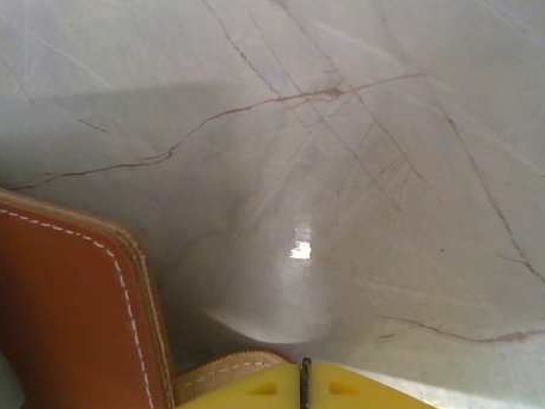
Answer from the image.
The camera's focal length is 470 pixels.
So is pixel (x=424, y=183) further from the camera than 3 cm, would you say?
yes
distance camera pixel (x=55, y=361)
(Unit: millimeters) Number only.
116
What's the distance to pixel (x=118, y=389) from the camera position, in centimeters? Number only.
11
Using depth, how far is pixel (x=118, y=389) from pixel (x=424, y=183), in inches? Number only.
3
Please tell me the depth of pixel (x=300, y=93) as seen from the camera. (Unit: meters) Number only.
0.08
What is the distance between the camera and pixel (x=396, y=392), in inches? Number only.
3
